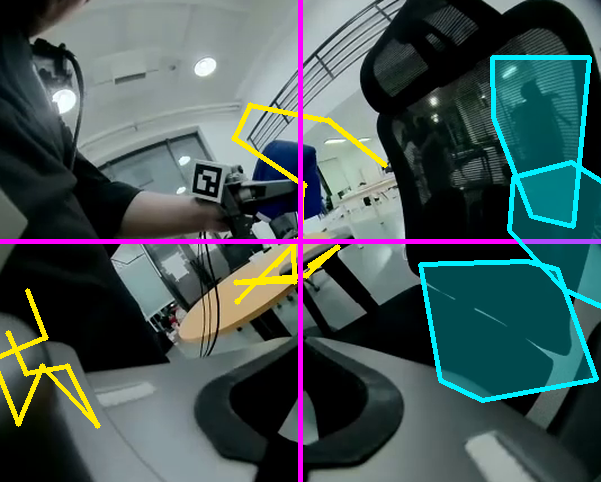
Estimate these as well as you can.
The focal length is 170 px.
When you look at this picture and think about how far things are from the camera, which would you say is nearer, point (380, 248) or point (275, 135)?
point (380, 248)
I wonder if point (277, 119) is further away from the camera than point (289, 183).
yes
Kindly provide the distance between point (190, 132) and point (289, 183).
approx. 5.51 meters
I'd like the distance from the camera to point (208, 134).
approx. 3.92 meters
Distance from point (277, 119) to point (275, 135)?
approx. 0.40 meters
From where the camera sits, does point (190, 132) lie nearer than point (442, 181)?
no
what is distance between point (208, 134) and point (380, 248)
approx. 4.94 meters
